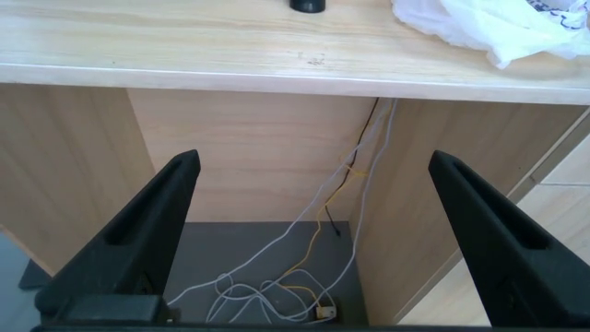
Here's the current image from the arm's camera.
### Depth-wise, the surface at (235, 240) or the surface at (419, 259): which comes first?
The surface at (419, 259).

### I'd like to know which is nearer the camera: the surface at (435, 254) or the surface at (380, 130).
The surface at (435, 254).

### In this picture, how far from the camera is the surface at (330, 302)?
Roughly 44.2 inches.

